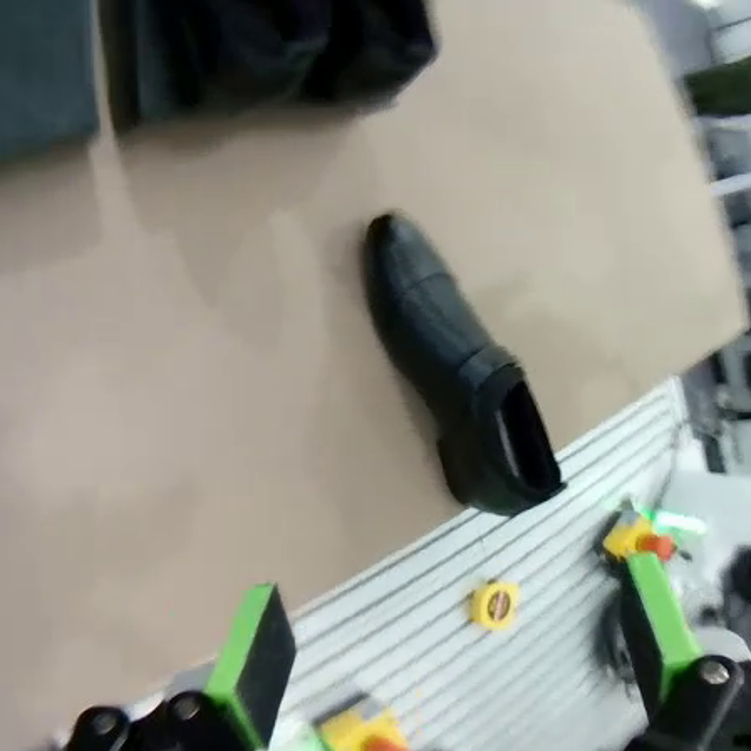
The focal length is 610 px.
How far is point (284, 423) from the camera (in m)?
0.447
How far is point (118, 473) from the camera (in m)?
0.367
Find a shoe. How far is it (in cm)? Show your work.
Pixel: (500, 468)
Opposite edges: (386, 215), (524, 510)
Span in pixels = sqrt((524 - 386)^2 + (510 - 215)^2) = 326 px
Real span ≈ 26.4 cm
Distance from the camera = focal length * real span / span in pixels = 610 * 26.4 / 326 = 49.4 cm
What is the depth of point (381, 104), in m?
0.463
